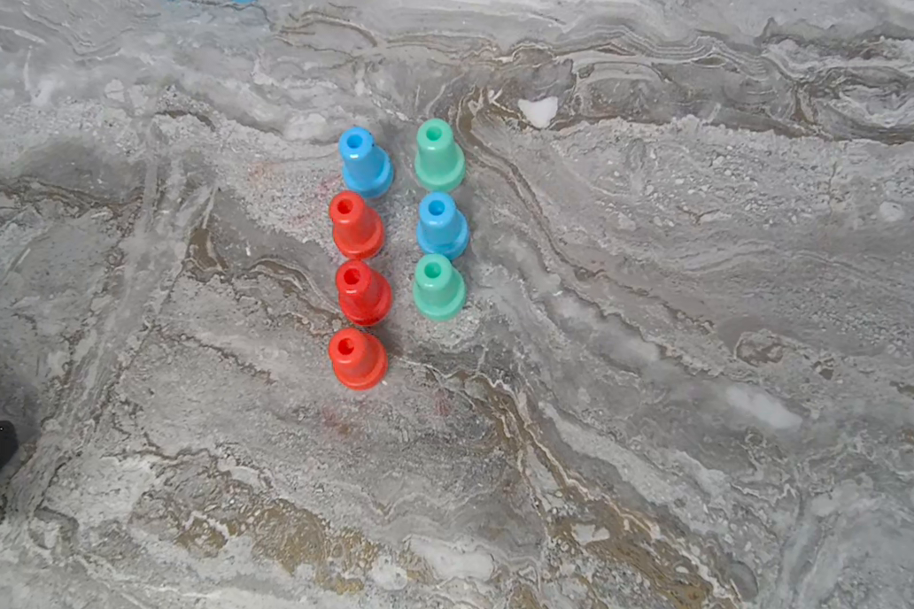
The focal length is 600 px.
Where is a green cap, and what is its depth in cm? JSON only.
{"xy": [440, 288], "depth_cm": 26.9}
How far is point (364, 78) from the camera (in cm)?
34.1
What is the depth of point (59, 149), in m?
0.348
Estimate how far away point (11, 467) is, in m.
0.301
